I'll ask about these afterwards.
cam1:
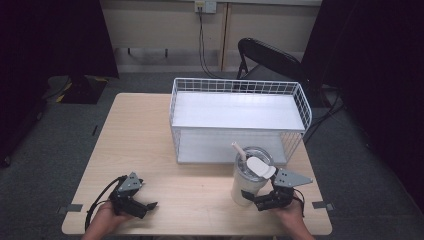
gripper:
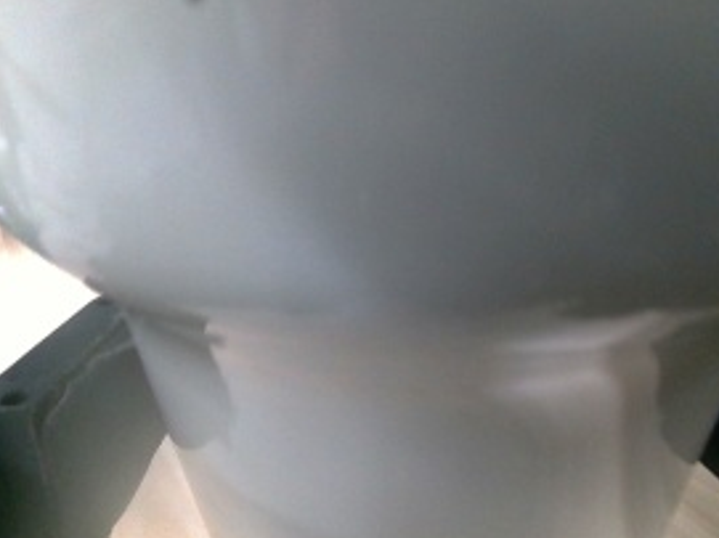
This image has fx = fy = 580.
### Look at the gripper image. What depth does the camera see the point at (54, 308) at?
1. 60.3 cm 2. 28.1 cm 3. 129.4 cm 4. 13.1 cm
2

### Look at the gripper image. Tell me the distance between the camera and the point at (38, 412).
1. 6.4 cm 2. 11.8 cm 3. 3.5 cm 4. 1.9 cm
1

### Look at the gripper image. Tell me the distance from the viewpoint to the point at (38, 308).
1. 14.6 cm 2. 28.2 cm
2

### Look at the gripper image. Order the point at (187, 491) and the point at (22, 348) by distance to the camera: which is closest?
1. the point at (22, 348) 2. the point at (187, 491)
2

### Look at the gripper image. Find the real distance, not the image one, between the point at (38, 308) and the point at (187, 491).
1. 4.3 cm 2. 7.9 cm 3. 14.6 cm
3

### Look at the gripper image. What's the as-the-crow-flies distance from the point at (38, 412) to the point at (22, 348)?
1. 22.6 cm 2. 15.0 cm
1

